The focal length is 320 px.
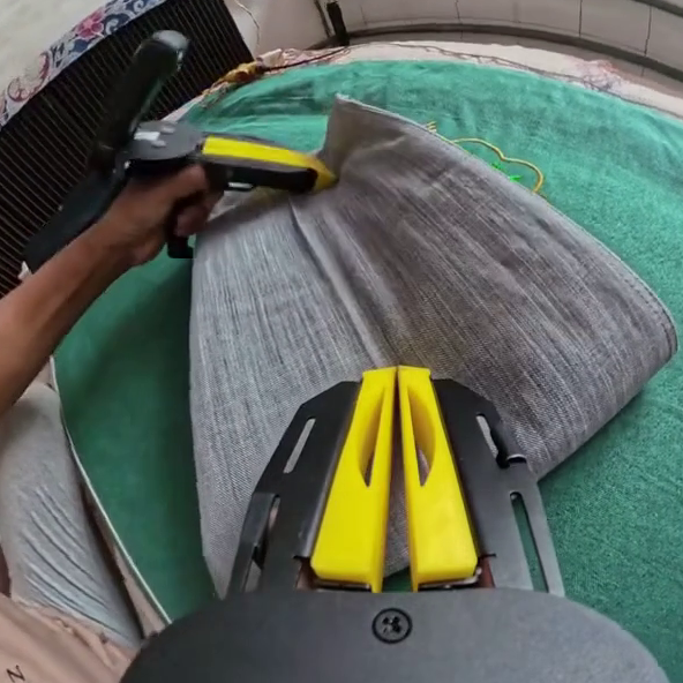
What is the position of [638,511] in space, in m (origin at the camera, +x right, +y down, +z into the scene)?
(0.179, 0.102, 0.123)

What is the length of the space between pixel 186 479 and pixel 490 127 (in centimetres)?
51.7

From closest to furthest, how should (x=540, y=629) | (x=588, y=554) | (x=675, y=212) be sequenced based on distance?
1. (x=540, y=629)
2. (x=588, y=554)
3. (x=675, y=212)

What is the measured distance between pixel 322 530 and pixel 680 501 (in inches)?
9.06

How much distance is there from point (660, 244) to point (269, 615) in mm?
361

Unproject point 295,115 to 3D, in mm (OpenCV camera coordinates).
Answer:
(-104, -433, 555)

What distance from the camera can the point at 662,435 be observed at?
13.6 cm

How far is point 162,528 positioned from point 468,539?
0.298 metres

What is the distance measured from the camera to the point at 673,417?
0.137 metres

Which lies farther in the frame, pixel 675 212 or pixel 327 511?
pixel 675 212

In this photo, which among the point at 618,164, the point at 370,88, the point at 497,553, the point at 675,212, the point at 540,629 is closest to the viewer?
the point at 540,629

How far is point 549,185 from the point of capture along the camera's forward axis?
0.876 feet

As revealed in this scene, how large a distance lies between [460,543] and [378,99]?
1.971 feet

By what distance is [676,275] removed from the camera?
17.5 cm

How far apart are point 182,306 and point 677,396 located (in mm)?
482

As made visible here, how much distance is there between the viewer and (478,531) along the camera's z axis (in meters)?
0.058

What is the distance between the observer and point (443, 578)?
2.06 inches

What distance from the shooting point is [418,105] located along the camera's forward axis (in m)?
0.412

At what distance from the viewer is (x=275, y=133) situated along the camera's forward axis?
0.533 m

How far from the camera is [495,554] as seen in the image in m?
0.052

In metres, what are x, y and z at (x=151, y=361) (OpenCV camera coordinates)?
(-0.220, 0.018, 0.347)

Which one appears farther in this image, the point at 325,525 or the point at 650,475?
the point at 650,475

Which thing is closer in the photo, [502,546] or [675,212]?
[502,546]
